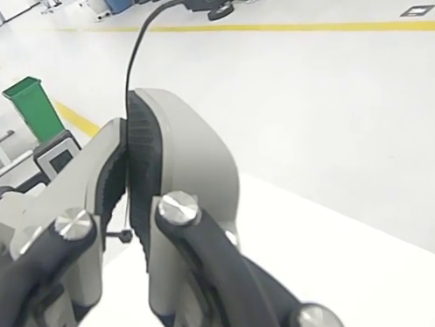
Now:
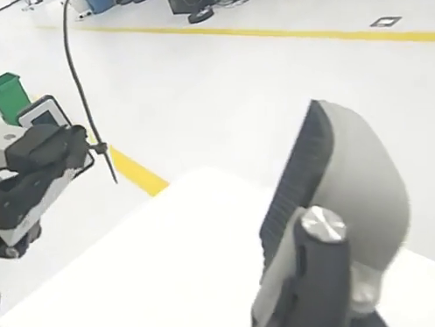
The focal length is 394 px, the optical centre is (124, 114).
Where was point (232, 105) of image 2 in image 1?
[255, 103]
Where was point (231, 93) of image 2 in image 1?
[254, 90]
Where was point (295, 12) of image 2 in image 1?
[319, 5]
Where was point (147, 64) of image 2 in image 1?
[167, 63]
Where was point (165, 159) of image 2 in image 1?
hidden
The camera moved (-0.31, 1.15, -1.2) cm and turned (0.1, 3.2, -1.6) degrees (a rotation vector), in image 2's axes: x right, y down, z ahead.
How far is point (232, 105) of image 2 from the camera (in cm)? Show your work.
Match in image 1: (255, 103)
Lens distortion: small
Without the rotation = (255, 103) rotated by (-0.1, -3.2, 1.6) degrees = (231, 107)
Shift in y = 107 - 105 = 2 px, too small to triangulate
Depth by eye ≈ 214.9 cm
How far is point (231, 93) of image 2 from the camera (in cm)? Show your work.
Match in image 1: (254, 90)
Lens distortion: small
Without the rotation = (254, 90) rotated by (-0.1, -3.2, 1.6) degrees = (231, 94)
Shift in y = 94 - 93 = 1 px, too small to triangulate
Depth by eye ≈ 225.6 cm
